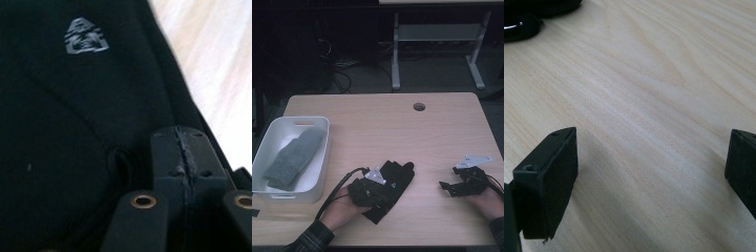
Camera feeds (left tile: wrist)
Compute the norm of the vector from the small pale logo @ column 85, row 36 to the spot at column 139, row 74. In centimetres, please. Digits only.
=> 3
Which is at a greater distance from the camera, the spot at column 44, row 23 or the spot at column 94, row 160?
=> spot at column 44, row 23
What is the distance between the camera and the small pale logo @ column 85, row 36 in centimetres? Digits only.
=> 12
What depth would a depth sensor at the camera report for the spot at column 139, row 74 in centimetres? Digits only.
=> 12
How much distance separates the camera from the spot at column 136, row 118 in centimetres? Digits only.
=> 11
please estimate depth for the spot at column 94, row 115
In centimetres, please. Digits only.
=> 11
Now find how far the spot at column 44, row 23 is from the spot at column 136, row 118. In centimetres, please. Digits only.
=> 5
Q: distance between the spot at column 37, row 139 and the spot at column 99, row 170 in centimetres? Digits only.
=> 2
